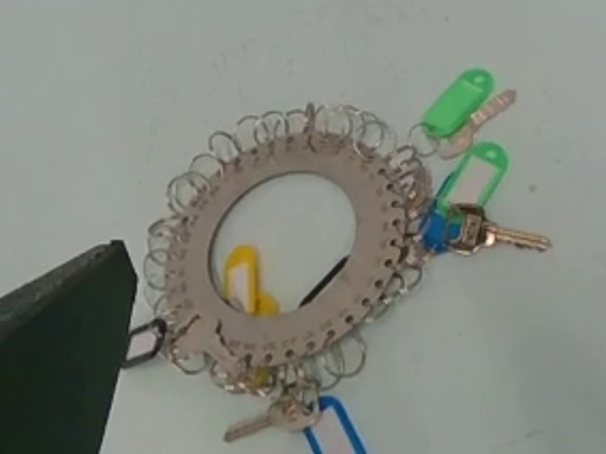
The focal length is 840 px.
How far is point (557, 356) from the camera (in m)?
0.382
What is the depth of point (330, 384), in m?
0.408
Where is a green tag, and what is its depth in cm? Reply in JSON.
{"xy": [467, 93], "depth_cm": 46.2}
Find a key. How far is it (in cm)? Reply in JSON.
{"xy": [478, 236], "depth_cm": 41.9}
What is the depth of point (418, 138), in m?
0.460
